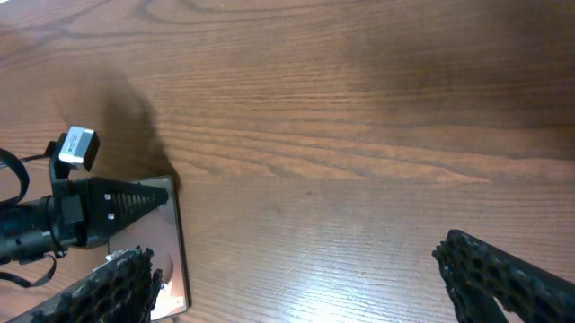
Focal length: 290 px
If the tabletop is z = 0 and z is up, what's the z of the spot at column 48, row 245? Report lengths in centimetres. 10.8 cm.
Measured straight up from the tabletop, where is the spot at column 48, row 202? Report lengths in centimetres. 10.9 cm.
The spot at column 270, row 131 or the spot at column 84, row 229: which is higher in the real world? The spot at column 84, row 229.
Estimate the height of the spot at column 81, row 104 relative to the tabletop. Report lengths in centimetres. 0.0 cm.
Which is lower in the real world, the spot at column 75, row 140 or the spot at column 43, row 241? The spot at column 75, row 140.
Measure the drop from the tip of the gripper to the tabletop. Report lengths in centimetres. 20.5 cm.
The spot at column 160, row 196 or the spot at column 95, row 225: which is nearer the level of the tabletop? The spot at column 160, row 196.
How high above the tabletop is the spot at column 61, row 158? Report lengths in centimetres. 10.0 cm.
